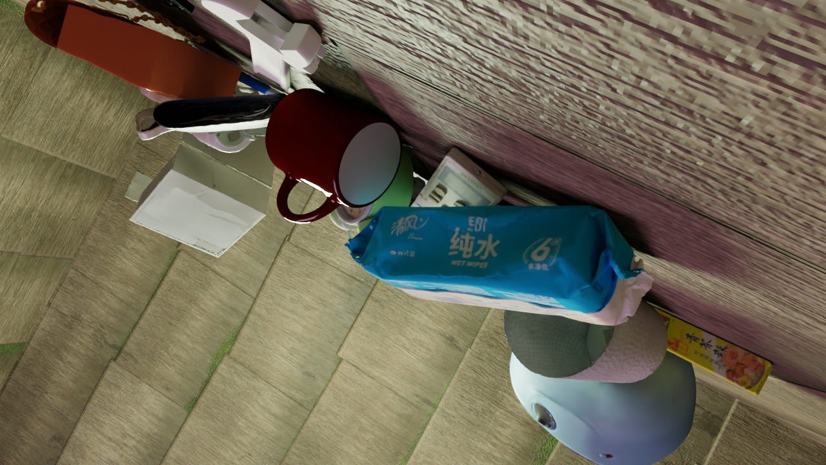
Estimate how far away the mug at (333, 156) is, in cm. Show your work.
Opposite edges: (266, 151), (401, 151)
Physical size ≈ 10.7 cm
Size in the image = 401 − 266 = 135 px
Focal length ≈ 590 px
Distance from the camera = focal length × physical size / size in the image = 590 × 10.7 / 135 = 46.8 cm
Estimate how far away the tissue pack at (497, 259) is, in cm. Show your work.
Opposite edges: (349, 240), (652, 283)
Physical size ≈ 22.8 cm
Size in the image = √((652 − 349)² + (283 − 240)²) = 306 px
Distance from the camera = focal length × physical size / size in the image = 590 × 22.8 / 306 = 44.0 cm
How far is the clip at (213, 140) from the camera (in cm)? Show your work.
Opposite edges: (145, 97), (261, 93)
Physical size ≈ 13.0 cm
Size in the image = √((261 − 145)² + (97 − 93)²) = 116 px
Distance from the camera = focal length × physical size / size in the image = 590 × 13.0 / 116 = 66.1 cm
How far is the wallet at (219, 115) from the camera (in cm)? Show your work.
Opposite edges: (152, 116), (274, 110)
Physical size ≈ 11.3 cm
Size in the image = √((274 − 152)² + (116 − 110)²) = 122 px
Distance from the camera = focal length × physical size / size in the image = 590 × 11.3 / 122 = 54.6 cm
